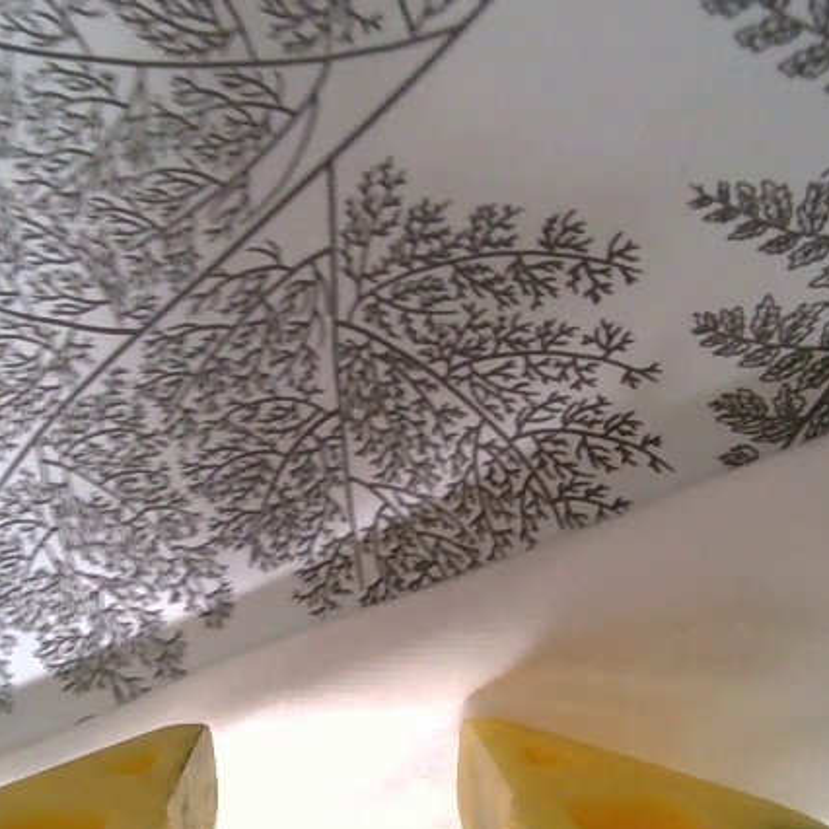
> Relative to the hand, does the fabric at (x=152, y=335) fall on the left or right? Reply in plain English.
To bring the tool in line with the fabric at (x=152, y=335), nudge it left.
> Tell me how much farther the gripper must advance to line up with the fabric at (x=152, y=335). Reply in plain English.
Depth-wise, along the approach, the fabric at (x=152, y=335) lies in front of the fingers by 0.028 metres.
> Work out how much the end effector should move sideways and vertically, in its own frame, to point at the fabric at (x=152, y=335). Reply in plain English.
To center the fabric at (x=152, y=335) on the tool axis, the gripper moves 0.024 metres left and 0.045 metres up.
